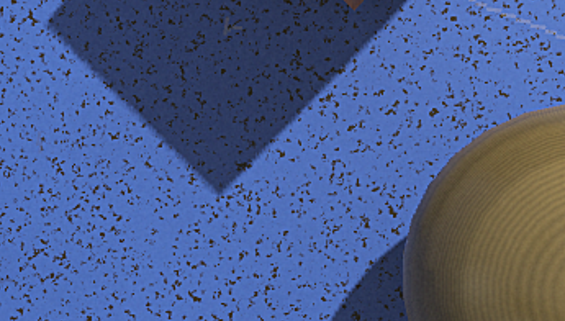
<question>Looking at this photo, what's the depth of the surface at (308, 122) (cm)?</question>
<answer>22.2 cm</answer>
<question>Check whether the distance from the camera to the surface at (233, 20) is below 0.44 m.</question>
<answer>yes</answer>
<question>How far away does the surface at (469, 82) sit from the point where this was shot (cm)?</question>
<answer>22.0 cm</answer>
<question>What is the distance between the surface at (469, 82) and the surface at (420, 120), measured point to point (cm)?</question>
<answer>1.1 cm</answer>
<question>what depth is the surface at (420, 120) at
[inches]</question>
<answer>8.7 in</answer>
